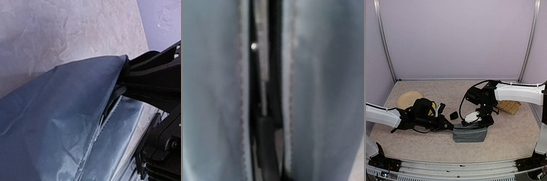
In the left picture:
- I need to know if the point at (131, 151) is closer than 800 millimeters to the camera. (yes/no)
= Yes
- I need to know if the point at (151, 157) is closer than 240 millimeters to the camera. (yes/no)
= Yes
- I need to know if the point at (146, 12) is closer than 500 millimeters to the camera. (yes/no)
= No
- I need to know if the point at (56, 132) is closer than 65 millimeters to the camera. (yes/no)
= No
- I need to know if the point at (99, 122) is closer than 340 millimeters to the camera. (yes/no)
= Yes
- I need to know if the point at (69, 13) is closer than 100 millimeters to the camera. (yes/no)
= No
